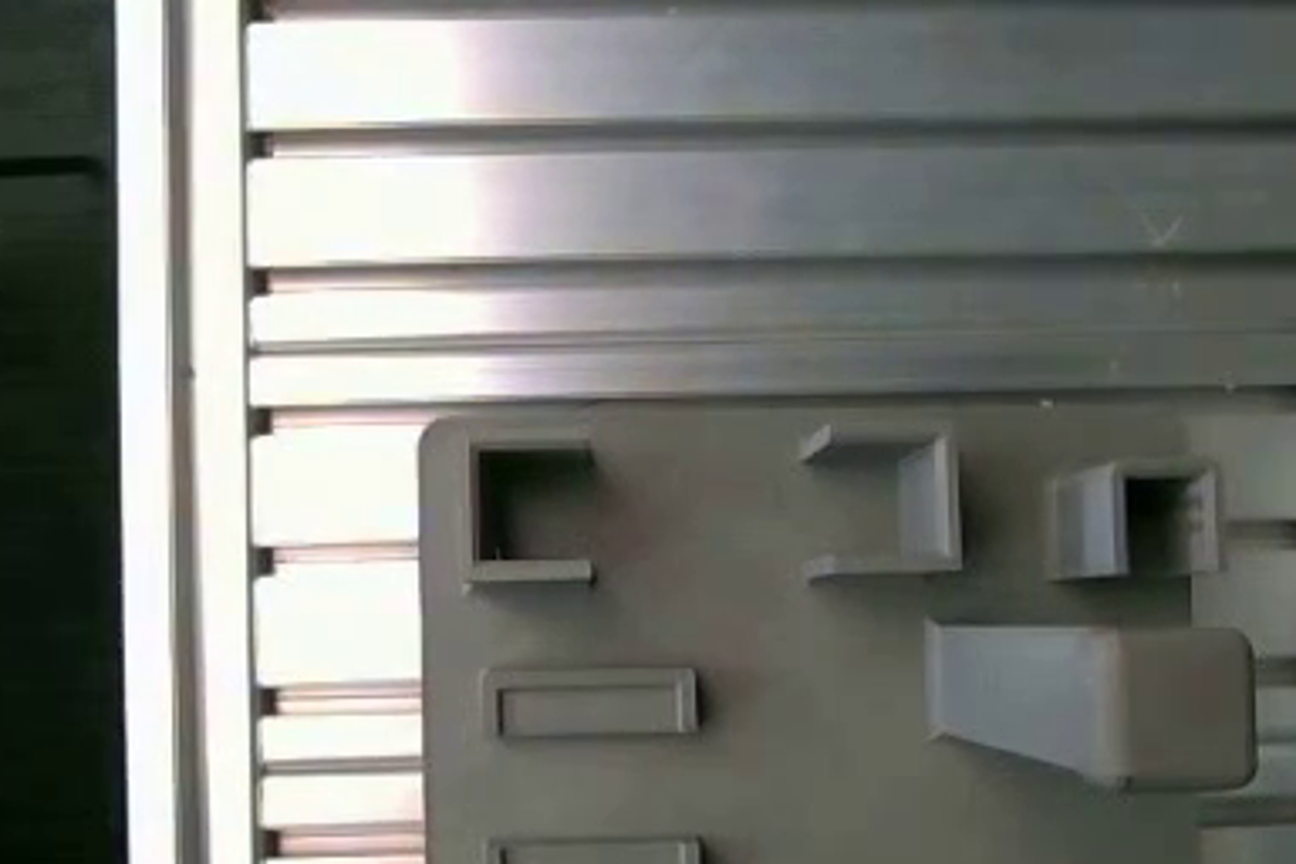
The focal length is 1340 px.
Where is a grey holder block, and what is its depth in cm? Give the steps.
Location: (1142, 710)
Endpoints: (1089, 777), (1091, 629)
Apparent size = sqrt((1091 - 1089)^2 + (777 - 629)^2) = 148 px
True size ≈ 2.7 cm
Depth = focal length * true size / apparent size = 1340 * 2.7 / 148 = 24.4 cm
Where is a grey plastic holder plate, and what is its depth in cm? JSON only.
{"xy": [862, 845], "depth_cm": 37.4}
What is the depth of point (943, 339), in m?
0.386
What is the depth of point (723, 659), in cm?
37.5
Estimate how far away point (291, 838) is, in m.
0.382
